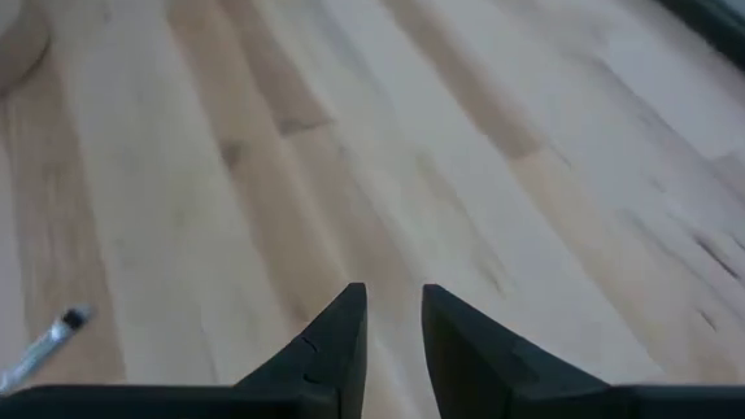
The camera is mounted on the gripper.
Question: Along the gripper's pointing direction, would the slim silver-ferruled makeup brush lie beyond a 0.2 m advance?
Answer: no

Question: The gripper should point straight at the slim silver-ferruled makeup brush. How far must it move in each in-plane direction? A rough figure will do.
Answer: left 0.17 m / down 0.08 m

